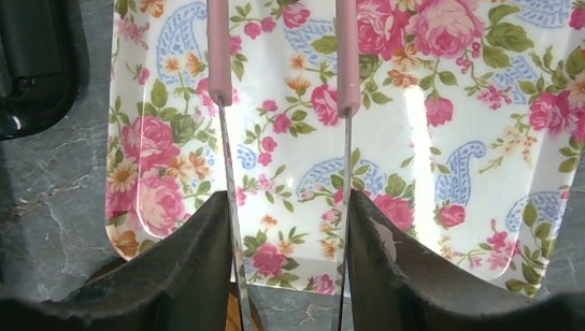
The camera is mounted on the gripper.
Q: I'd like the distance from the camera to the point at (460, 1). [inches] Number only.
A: 8.0
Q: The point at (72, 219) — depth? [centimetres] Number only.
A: 23.9
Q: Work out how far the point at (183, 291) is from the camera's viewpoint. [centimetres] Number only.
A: 7.7
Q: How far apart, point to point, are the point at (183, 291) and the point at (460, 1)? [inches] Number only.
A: 7.2
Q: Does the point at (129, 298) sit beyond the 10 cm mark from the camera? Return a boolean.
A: false
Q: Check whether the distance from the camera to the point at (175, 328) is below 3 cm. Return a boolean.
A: false
